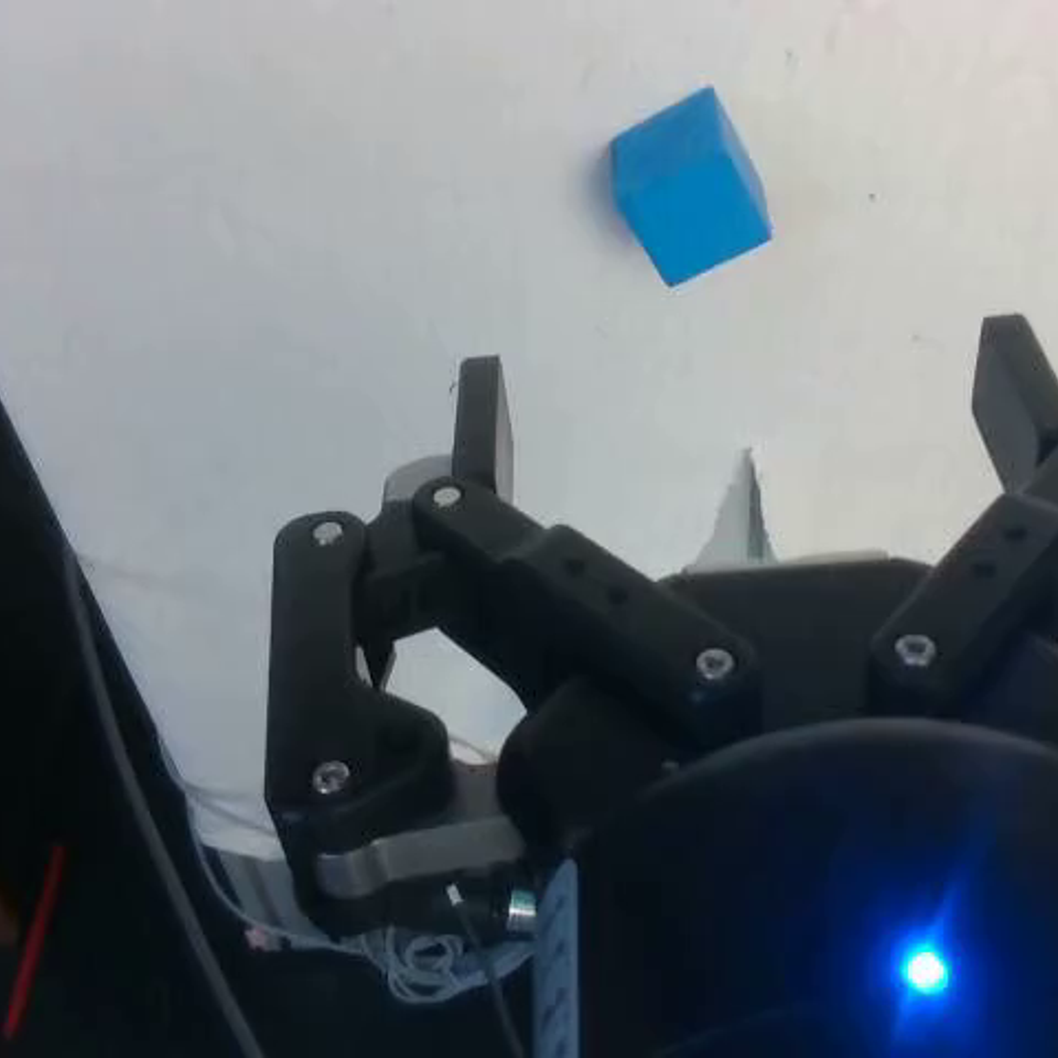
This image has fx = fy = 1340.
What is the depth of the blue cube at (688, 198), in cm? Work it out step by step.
True size ≈ 6.8 cm
Opposite edges: (648, 118), (722, 263)
Size in pixels = √((722 - 648)² + (263 - 118)²) = 163 px
Distance = focal length · true size / size in pixels = 1340 · 6.8 / 163 = 55.9 cm
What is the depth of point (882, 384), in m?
0.67
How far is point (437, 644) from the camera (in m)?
0.81
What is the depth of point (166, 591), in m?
0.78
